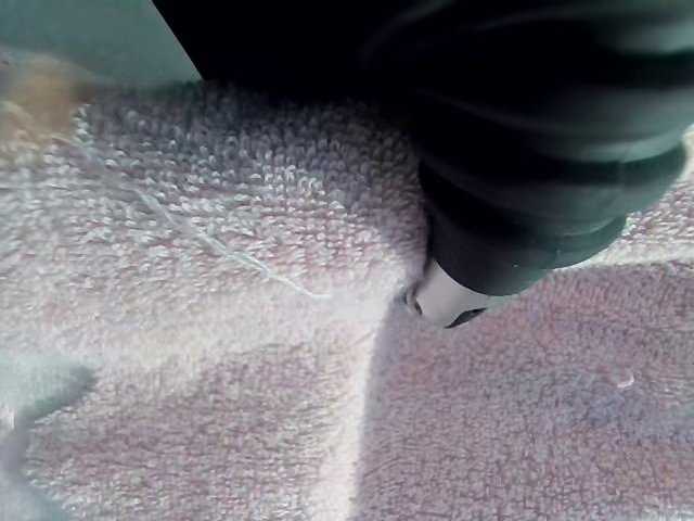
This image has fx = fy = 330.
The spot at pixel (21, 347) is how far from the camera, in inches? 3.6
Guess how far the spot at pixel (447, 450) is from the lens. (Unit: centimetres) 11.6
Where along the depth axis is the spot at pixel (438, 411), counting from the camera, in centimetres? 11.8
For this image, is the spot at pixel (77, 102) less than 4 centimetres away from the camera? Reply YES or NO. NO.
